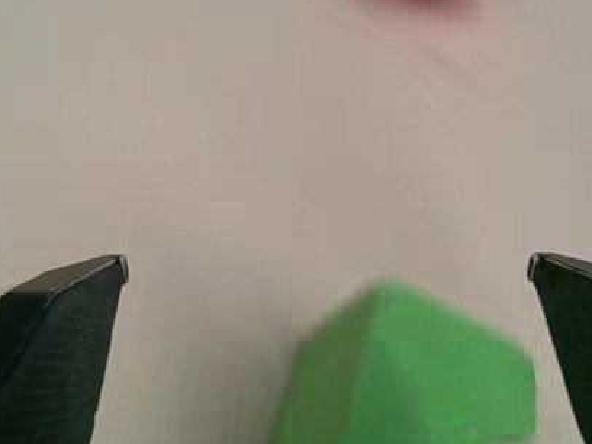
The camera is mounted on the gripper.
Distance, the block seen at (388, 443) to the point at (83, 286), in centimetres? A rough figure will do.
7 centimetres or so.
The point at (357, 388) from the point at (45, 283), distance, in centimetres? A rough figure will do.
Around 7 centimetres, point to point.
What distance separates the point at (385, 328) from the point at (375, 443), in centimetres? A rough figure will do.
It comes to 3 centimetres.
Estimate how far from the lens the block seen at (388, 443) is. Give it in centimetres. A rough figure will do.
Estimated at 12 centimetres.
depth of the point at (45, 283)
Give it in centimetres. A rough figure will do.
Somewhere near 8 centimetres.
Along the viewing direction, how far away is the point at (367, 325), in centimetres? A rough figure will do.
14 centimetres or so.
